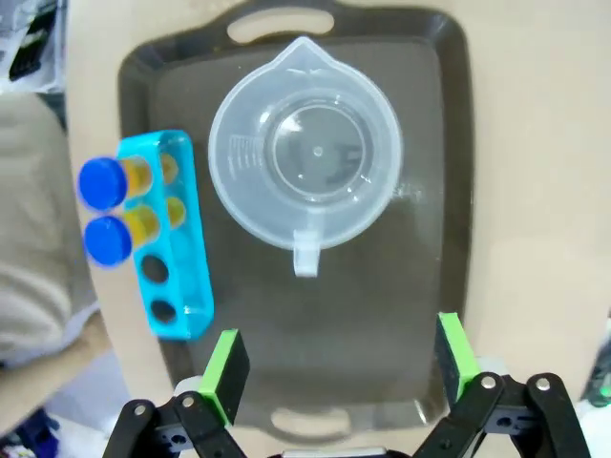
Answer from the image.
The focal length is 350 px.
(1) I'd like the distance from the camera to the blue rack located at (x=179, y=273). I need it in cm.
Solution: The depth is 26.0 cm.
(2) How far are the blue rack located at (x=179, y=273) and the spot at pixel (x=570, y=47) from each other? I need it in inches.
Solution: Roughly 16.0 in in a straight line.
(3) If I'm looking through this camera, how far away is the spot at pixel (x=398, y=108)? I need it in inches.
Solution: I'd estimate 10.2 in.
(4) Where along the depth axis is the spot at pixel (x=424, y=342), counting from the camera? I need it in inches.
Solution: Estimated at 12.3 in.
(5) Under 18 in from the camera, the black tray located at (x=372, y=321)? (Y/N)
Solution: Y
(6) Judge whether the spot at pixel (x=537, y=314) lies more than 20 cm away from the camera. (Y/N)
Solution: Y
